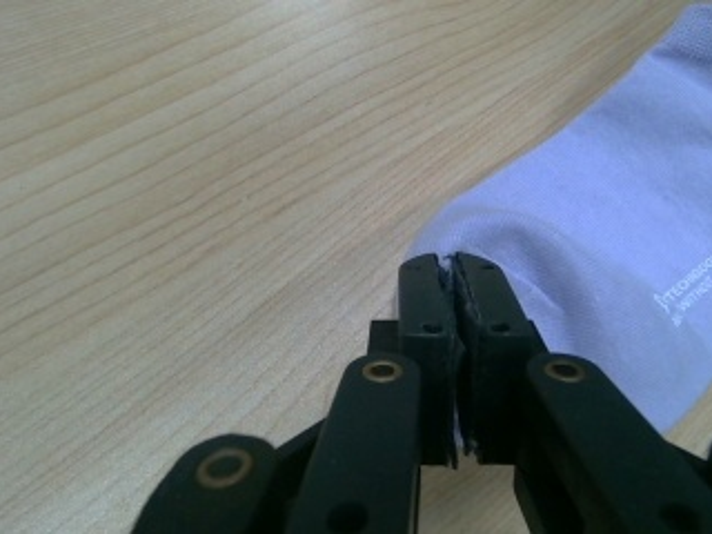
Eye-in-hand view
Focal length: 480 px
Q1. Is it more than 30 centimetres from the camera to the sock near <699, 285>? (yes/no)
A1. No

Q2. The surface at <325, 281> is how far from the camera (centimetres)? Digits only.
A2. 14

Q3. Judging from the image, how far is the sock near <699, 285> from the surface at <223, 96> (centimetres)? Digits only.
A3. 16

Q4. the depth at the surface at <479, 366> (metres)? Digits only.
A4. 0.08

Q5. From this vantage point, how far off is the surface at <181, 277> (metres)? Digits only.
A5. 0.14

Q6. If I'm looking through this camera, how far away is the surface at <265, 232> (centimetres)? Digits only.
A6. 14

